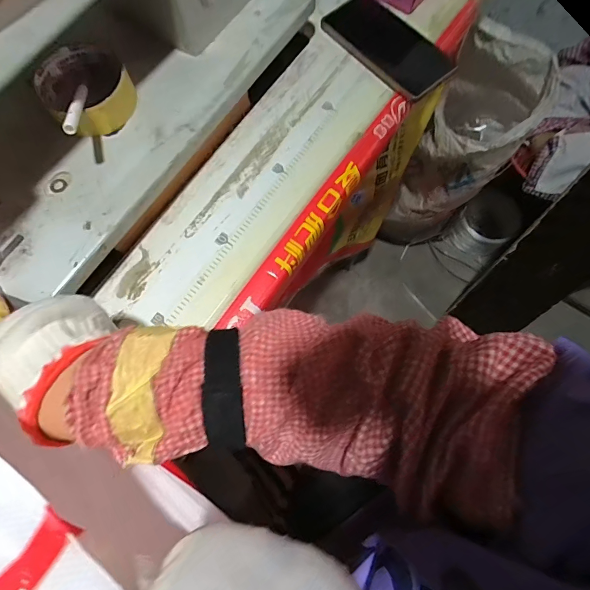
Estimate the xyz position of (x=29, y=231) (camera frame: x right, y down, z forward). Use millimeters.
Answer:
(-229, -54, 325)

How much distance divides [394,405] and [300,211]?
0.255 meters

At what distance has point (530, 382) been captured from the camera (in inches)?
6.58

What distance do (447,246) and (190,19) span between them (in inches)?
42.52

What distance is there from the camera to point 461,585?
16.4cm

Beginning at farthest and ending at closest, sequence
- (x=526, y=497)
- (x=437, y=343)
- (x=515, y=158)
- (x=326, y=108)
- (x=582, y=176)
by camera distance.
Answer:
(x=515, y=158), (x=582, y=176), (x=326, y=108), (x=437, y=343), (x=526, y=497)

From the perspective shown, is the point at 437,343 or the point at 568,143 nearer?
the point at 437,343

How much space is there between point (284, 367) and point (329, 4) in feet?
1.626

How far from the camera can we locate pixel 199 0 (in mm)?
346

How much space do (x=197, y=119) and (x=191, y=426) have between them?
287mm

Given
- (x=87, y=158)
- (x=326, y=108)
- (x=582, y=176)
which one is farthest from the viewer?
(x=582, y=176)

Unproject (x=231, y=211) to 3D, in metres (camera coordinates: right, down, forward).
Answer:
(-0.066, -0.087, 0.393)

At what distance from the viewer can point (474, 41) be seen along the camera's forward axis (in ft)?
2.153

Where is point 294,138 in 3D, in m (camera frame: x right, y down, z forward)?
(-0.001, -0.174, 0.421)

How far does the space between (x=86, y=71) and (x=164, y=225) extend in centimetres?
15.7

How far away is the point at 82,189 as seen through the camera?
13.29 inches

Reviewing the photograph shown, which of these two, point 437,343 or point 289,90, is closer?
point 437,343

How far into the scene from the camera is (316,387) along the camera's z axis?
194 millimetres

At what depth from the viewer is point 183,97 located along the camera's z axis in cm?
36.6

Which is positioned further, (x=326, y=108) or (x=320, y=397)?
(x=326, y=108)

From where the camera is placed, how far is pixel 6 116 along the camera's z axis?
35.7 cm

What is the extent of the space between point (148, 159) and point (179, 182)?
0.186 feet

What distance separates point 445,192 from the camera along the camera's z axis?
77.7 centimetres
